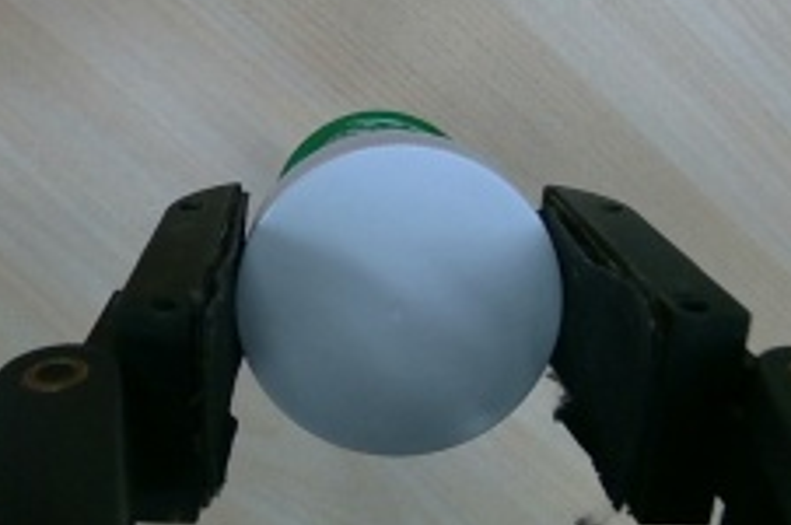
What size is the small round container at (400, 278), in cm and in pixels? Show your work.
Physical span ≈ 3.3 cm
Opposite edges: (262, 206), (530, 385)
Apparent span = √((530 − 262)² + (385 − 206)²) = 322 px
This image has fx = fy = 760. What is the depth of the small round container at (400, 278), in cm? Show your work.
Depth = focal length × physical span / apparent span = 760 × 3.3 / 322 = 7.8 cm
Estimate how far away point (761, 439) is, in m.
0.061
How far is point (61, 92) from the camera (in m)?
0.195
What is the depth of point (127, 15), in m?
0.192
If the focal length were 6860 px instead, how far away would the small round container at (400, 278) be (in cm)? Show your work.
Depth = focal length × physical span / apparent span = 6860 × 3.3 / 322 = 70.3 cm
